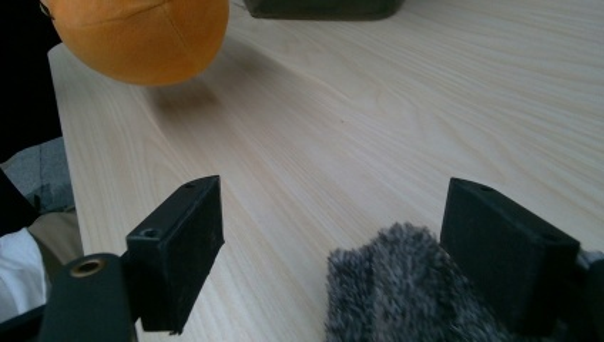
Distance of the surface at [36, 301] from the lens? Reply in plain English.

The depth of the surface at [36, 301] is 11 in.

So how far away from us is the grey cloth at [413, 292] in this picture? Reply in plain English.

The distance from the camera to the grey cloth at [413, 292] is 5 in.

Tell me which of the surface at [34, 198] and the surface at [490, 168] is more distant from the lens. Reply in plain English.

Of the surface at [34, 198] and the surface at [490, 168], the one farther from the camera is the surface at [34, 198].

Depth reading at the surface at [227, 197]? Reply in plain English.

The surface at [227, 197] lies at roughly 9 in from the camera.

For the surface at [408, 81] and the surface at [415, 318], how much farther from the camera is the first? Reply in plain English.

The additional distance from the camera to the surface at [408, 81], beyond the surface at [415, 318], is 5 in.

